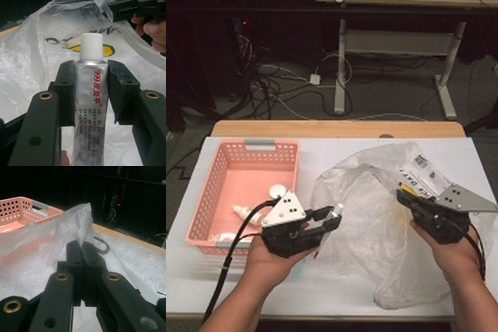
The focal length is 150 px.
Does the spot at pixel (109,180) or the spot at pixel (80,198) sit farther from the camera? the spot at pixel (80,198)
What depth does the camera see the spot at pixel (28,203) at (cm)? approximately 47.7 cm
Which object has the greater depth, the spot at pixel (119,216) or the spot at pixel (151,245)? the spot at pixel (119,216)
